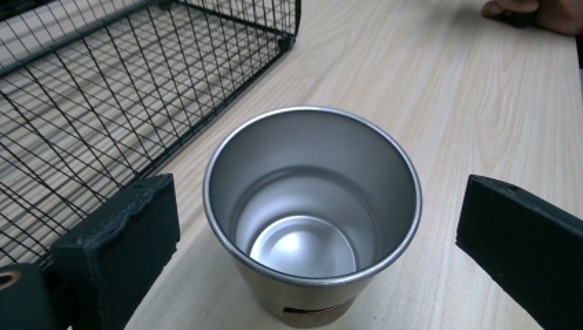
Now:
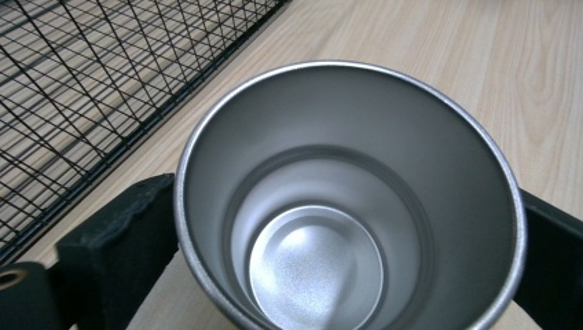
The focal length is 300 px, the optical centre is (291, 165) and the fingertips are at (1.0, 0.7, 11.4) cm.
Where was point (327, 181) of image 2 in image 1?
[309, 194]
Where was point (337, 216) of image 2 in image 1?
[318, 223]
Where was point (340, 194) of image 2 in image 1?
[319, 205]
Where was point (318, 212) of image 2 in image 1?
[303, 221]
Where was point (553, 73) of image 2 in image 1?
[506, 112]
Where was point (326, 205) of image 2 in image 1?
[309, 215]
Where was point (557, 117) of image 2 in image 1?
[507, 148]
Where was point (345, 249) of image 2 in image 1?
[326, 248]
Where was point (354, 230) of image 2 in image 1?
[331, 233]
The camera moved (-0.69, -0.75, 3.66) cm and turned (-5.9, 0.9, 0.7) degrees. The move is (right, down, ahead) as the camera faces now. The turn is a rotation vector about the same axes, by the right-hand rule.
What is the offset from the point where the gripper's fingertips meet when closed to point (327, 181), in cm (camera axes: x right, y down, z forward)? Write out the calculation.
Same point in image 1: (309, 194)
Lens distortion: small
Without the rotation = (309, 194) rotated by (5.9, -0.9, -0.7) degrees = (304, 163)
Parallax in x = 304 - 327 = -23 px
Pixels from centre = 304 - 291 = 13 px
Depth = (focal length × move right - pixels from centre × move ahead) / parallax = (300 × (-0.69) - 13 × 3.66) / (-23) = (-207 - 47.58) / (-23) = -254.58 / (-23) = 11.1 cm
Right of the camera = (x - centre x) × depth / focal length = (327 - 291) × 11.1 / 300 = 1.3 cm
Down from the camera = (y - centre y) × depth / focal length = (181 - 165) × 11.1 / 300 = 0.6 cm
Offset = (right, down, depth) - fingertips = (1.3, 0.6, 11.1) - (1.0, 0.7, 11.4) = (0.3, -0.1, -0.3) cm
Between the fingers? yes
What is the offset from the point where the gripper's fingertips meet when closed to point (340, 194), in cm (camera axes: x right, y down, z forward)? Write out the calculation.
Same point in image 1: (319, 205)
Lens distortion: small
Without the rotation = (319, 205) rotated by (5.9, -0.9, -0.7) degrees = (314, 174)
Parallax in x = 314 - 340 = -26 px
Pixels from centre = 314 - 291 = 23 px
Depth = (focal length × move right - pixels from centre × move ahead) / parallax = (300 × (-0.69) - 23 × 3.66) / (-26) = (-207 - 84.18) / (-26) = -291.18 / (-26) = 11.2 cm
Right of the camera = (x - centre x) × depth / focal length = (340 - 291) × 11.2 / 300 = 1.8 cm
Down from the camera = (y - centre y) × depth / focal length = (194 - 165) × 11.2 / 300 = 1.1 cm
Offset = (right, down, depth) - fingertips = (1.8, 1.1, 11.2) - (1.0, 0.7, 11.4) = (0.8, 0.4, -0.2) cm
Between the fingers? yes
